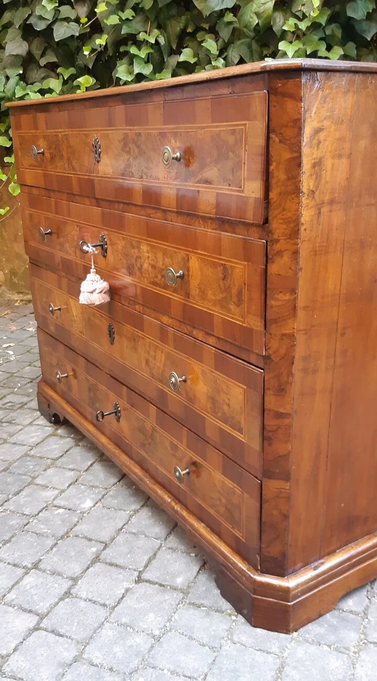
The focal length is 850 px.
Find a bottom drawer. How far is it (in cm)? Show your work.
Position in the image: (161, 447)
Opposite edges: (38, 341), (259, 531)
Apparent span = √((259 − 38)² + (531 − 341)²) = 291 px
True span ≈ 67.6 cm
Distance from the camera = focal length × true span ÷ apparent span = 850 × 67.6 ÷ 291 = 197.5 cm
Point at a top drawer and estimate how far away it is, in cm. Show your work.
Position in the image: (150, 151)
Opposite edges: (16, 145), (265, 157)
Apparent span = √((265 − 16)² + (157 − 145)²) = 249 px
True span ≈ 50.7 cm
Distance from the camera = focal length × true span ÷ apparent span = 850 × 50.7 ÷ 249 = 173.1 cm
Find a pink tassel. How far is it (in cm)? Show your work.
Position in the image: (93, 287)
Opposite edges: (92, 247), (94, 304)
Apparent span = √((94 − 92)² + (304 − 247)²) = 57 px
True span ≈ 13.3 cm
Distance from the camera = focal length × true span ÷ apparent span = 850 × 13.3 ÷ 57 = 198.3 cm
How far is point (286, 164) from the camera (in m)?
1.471
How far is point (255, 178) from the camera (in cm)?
150.9
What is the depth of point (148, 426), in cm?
203.0
